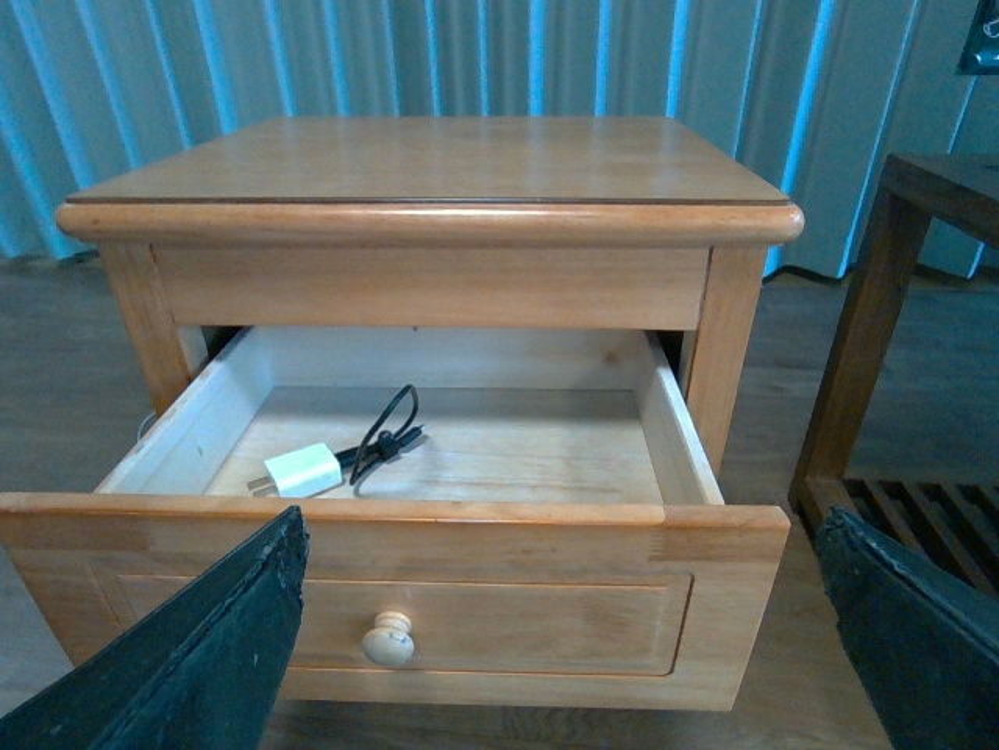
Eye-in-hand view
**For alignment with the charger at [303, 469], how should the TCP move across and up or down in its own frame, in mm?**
149 left; 206 down

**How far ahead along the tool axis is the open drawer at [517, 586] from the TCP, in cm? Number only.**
13.5

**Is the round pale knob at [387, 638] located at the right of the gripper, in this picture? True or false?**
False.

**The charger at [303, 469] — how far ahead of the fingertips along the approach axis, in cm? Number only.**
27.6

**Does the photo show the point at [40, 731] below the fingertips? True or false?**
True.

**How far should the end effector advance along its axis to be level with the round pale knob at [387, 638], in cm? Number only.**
12.0

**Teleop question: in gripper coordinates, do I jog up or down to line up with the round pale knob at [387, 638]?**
down

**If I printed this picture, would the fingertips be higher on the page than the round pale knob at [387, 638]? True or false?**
True.

